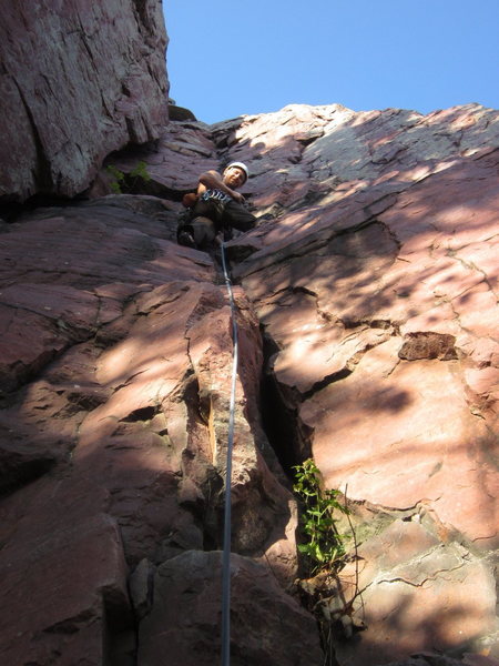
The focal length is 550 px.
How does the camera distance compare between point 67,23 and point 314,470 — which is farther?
point 67,23

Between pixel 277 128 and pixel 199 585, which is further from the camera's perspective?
pixel 277 128

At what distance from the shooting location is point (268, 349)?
139 inches

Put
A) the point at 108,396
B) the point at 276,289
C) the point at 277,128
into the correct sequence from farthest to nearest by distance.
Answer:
1. the point at 277,128
2. the point at 276,289
3. the point at 108,396

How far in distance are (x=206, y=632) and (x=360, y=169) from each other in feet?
22.3

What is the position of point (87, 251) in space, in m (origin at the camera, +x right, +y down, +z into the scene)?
(-1.33, -0.67, 4.51)

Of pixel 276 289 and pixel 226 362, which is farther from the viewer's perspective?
pixel 276 289

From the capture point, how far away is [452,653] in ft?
5.35

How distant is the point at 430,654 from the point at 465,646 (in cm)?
19

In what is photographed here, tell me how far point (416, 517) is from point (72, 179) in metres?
5.29

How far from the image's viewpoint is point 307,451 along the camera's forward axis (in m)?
2.68

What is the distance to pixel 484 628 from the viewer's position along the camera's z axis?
1670 mm

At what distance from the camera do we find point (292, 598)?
1767mm

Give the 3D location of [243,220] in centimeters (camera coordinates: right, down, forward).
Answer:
(-7, -128, 622)

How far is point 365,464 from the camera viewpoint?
241 cm

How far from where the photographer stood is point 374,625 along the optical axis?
1.85m

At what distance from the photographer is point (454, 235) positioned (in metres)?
3.76

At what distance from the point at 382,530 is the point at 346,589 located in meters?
0.27

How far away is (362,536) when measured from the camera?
7.10ft

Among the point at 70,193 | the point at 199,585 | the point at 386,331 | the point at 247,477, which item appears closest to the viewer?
the point at 199,585

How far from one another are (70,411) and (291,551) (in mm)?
1166

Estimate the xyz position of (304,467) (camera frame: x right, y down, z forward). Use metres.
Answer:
(0.24, 0.60, 2.44)

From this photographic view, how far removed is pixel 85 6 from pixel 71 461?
22.8 feet
